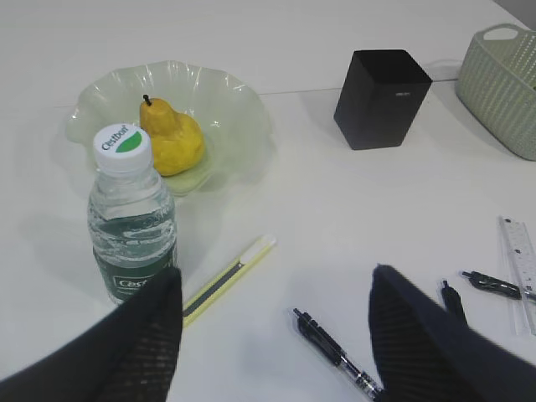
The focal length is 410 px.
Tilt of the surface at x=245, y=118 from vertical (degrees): 33
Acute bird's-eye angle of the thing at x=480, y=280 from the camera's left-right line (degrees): 12
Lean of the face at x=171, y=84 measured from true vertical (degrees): 39
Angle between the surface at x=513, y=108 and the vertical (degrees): 7
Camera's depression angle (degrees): 49
